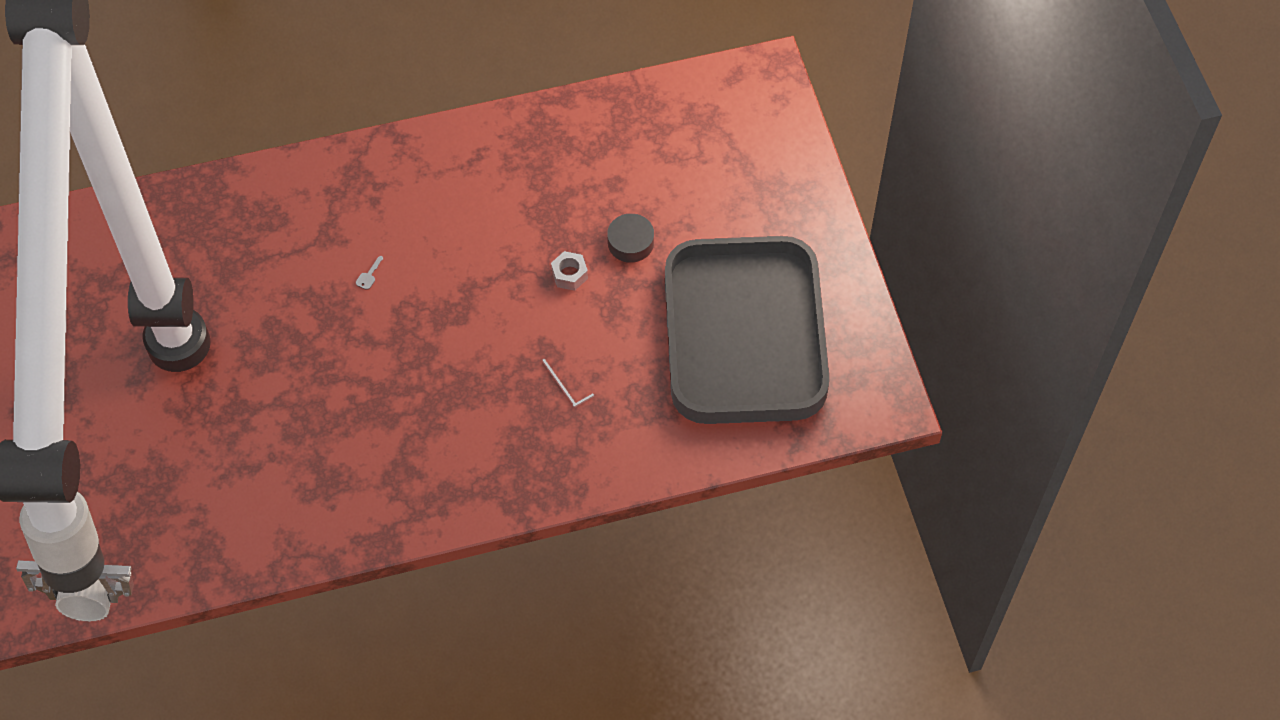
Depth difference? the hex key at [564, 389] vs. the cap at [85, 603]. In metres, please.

Roughly 0.31 m.

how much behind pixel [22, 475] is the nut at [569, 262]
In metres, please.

Around 0.62 m deeper.

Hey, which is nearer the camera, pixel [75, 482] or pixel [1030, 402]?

Pixel [75, 482] is closest.

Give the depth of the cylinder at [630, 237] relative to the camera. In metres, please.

I'd say 2.36 m.

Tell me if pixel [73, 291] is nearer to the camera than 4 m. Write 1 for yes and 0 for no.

1

